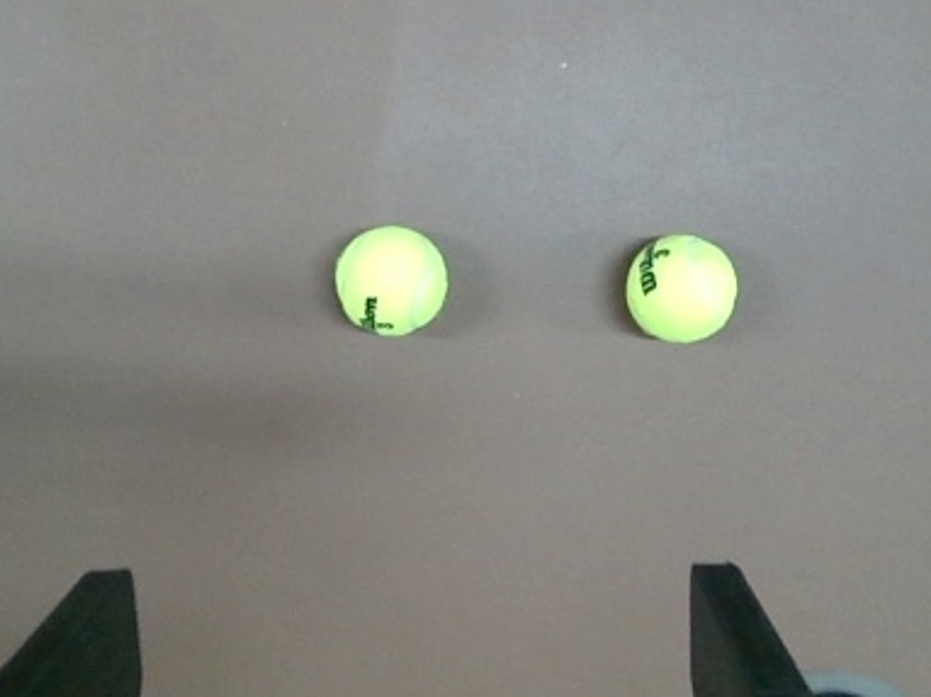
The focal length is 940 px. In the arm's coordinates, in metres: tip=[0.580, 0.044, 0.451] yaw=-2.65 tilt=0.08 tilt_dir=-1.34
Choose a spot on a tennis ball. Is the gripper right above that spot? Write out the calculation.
Tennis ball: at (392, 280)
Spot straight below the gripper: (440, 311)
Error right in the image ≈ -0.027 m
Error up in the image ≈ 0.021 m
Image right, in the arm's axes = (cos(yaw), sin(yaw)) = (cos(-2.65), sin(-2.65)) = (-0.882, -0.472)
Image up, in the arm's axes = (-sin(yaw), cos(yaw)) = (0.472, -0.882)
Move = error right * image right + error up * image up = -0.027 * (-0.882, -0.472) + 0.021 * (0.472, -0.882) = (0.034, -0.006) m
Goal = tip + move = (0.580, 0.044) + (0.034, -0.006) = (0.614, 0.038) m
Length of the move = sqrt(0.034^2 + (-0.006)^2) = 0.035 m
Lined up (within 0.02 m)? 0.035 >= 0.02, so no
